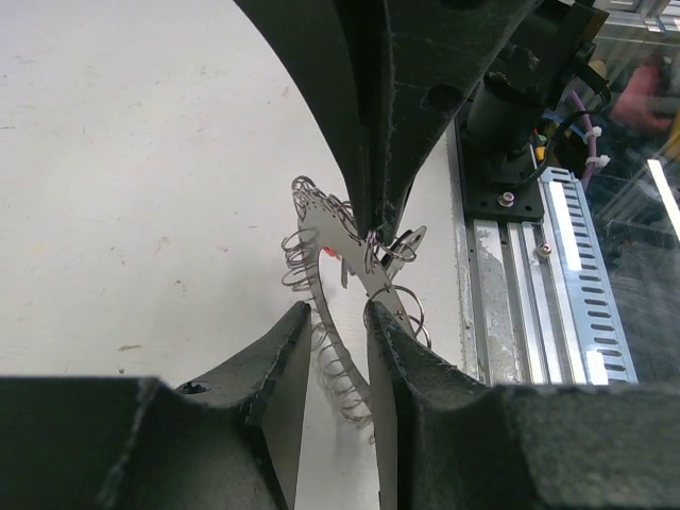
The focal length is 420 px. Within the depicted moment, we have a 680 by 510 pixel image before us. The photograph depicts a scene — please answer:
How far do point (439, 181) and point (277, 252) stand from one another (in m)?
0.16

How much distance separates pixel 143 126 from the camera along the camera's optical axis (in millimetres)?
394

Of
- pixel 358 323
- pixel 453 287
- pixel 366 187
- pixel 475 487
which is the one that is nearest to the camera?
pixel 475 487

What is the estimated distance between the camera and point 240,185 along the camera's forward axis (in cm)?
36.5

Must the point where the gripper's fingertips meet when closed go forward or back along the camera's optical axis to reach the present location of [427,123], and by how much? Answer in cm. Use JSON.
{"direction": "back", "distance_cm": 5.2}

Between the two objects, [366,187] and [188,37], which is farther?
[188,37]

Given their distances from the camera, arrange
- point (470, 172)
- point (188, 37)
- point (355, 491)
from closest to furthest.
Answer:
point (355, 491) → point (470, 172) → point (188, 37)

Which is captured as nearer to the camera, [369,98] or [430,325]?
[369,98]

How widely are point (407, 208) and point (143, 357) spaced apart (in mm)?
237

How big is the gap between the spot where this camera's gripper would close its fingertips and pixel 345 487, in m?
0.16

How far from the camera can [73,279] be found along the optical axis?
0.31 m

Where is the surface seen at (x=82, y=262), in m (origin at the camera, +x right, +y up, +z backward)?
(-0.197, -0.003, -0.316)

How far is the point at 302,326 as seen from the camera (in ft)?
0.38

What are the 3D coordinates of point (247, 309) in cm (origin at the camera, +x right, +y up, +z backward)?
(-6.8, -3.7, -30.5)

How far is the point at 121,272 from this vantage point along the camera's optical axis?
0.31m

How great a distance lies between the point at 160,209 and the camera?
0.35 meters

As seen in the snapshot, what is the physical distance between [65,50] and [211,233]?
301 mm

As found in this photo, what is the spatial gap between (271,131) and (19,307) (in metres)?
0.25

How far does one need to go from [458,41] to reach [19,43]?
56.1cm

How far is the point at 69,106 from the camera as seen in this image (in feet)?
1.32

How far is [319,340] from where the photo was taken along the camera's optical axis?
0.30m

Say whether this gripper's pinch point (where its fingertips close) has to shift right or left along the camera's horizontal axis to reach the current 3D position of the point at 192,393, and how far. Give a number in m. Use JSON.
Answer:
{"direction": "left", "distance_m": 0.025}

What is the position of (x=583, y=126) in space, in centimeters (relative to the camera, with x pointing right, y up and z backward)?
(25.2, 13.7, -42.8)

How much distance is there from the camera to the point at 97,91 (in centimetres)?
41.5

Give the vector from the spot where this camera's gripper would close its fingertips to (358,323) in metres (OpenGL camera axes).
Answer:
(0.013, -0.029, -0.156)

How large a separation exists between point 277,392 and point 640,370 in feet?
1.08

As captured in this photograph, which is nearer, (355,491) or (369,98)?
(369,98)
